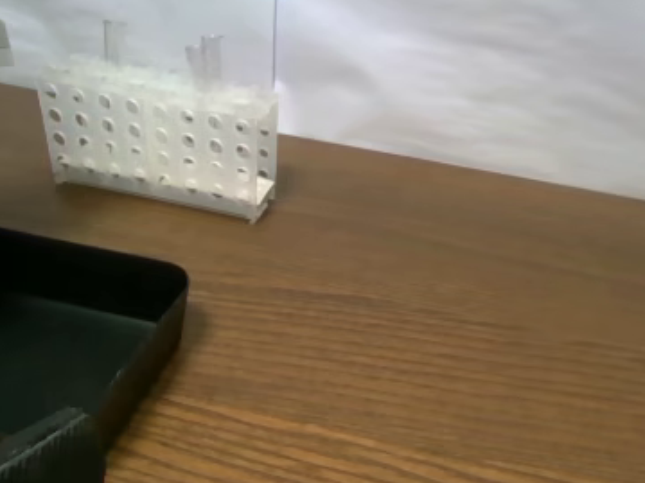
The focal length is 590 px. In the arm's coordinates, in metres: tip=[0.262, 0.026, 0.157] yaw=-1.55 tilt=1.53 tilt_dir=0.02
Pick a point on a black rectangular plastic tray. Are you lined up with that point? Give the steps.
Black rectangular plastic tray: pixel (24, 325)
Going straight down, the gripper lands: below the picture
Gap right in the picture: about -0.201 m
Gap up in the picture: about 0.207 m
Picture right, in the arm's axes = (cos(yaw), sin(yaw)) = (cos(-1.55), sin(-1.55)) = (0.021, -1.000)
Picture up, in the arm's axes = (-sin(yaw), cos(yaw)) = (1.000, 0.021)
Move = gap right * picture right + gap up * picture up = -0.201 * (0.021, -1.000) + 0.207 * (1.000, 0.021) = (0.203, 0.205) m
New position = tip + move = (0.262, 0.026) + (0.203, 0.205) = (0.465, 0.231) m
Length of the move = sqrt(0.203^2 + 0.205^2) = 0.289 m
Lined up (within 0.02 m)? 0.289 >= 0.02, so no
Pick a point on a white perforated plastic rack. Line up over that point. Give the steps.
White perforated plastic rack: pixel (157, 135)
Going straight down, the gripper lands: below the picture
Gap right in the picture: about -0.176 m
Gap up in the picture: about 0.377 m
Picture right, in the arm's axes = (cos(yaw), sin(yaw)) = (cos(-1.55), sin(-1.55)) = (0.021, -1.000)
Picture up, in the arm's axes = (-sin(yaw), cos(yaw)) = (1.000, 0.021)
Move = gap right * picture right + gap up * picture up = -0.176 * (0.021, -1.000) + 0.377 * (1.000, 0.021) = (0.373, 0.184) m
New position = tip + move = (0.262, 0.026) + (0.373, 0.184) = (0.635, 0.210) m
Length of the move = sqrt(0.373^2 + 0.184^2) = 0.416 m
Lined up to begin with (within 0.02 m)? 0.416 >= 0.02, so no
